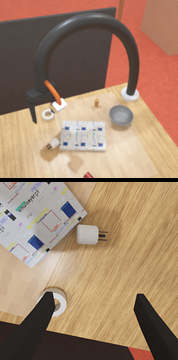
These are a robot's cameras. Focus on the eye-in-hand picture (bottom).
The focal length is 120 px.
Give me the in-plane correction for aiming the gripper at the plug at 88,234. I need it in inches. Leave out the unit. Count right and down as positive.
-0.4, -1.6
Which way, and how far, should the hand shift sideways to be centered on the book at 29,210, in inches? Leave out the unit. Use signs: + is right.
-3.7
left or right of the jaws: the roll of tape at 58,296
left
Along the gripper's pointing direction, how far is the fingertip plane from the book at 29,210, in inches? Leave out the unit.
4.2
To point my fingers straight at the book at 29,210, up or down in my image?
up
